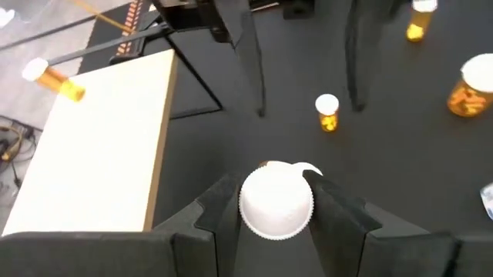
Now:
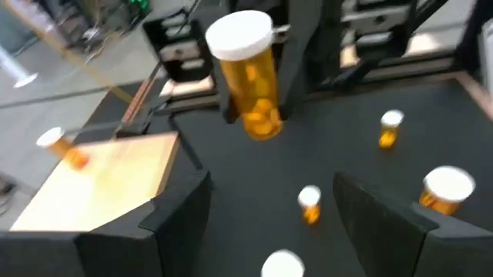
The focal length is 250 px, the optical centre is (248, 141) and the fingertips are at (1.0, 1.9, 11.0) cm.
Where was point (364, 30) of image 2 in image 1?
out of view
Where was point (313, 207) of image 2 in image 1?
[332, 113]
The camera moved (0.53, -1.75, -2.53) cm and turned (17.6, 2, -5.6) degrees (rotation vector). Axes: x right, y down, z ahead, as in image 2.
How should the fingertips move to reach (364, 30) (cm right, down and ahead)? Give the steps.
In image 1: out of view, so can't triangulate
Estimated depth ≈ 15.8 cm
Right of the camera = (x - centre x) × depth / focal length = (364 - 248) × 15.8 / 250 = 7.3 cm
Down from the camera = (y - centre y) × depth / focal length = (30 - 141) × 15.8 / 250 = -7.0 cm
From the fingertips = (right, down, depth) - fingertips = (7.3, -7.0, 15.8) - (1.0, 1.9, 11.0) = (6.3, -8.9, 4.8) cm
Between the fingers? no
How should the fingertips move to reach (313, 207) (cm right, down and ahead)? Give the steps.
In image 1: (332, 113)
Lens distortion: small
Without the rotation = (332, 113) rotated by (-17.6, -2, 5.6) degrees = (322, 198)
Shift in x = 322 - 313 = 9 px, too small to triangulate
Estimated depth ≈ 34.2 cm
Right of the camera = (x - centre x) × depth / focal length = (313 - 248) × 34.2 / 250 = 8.9 cm
Down from the camera = (y - centre y) × depth / focal length = (207 - 141) × 34.2 / 250 = 9.0 cm
From the fingertips = (right, down, depth) - fingertips = (8.9, 9.0, 34.2) - (1.0, 1.9, 11.0) = (7.9, 7.1, 23.2) cm
Between the fingers? no
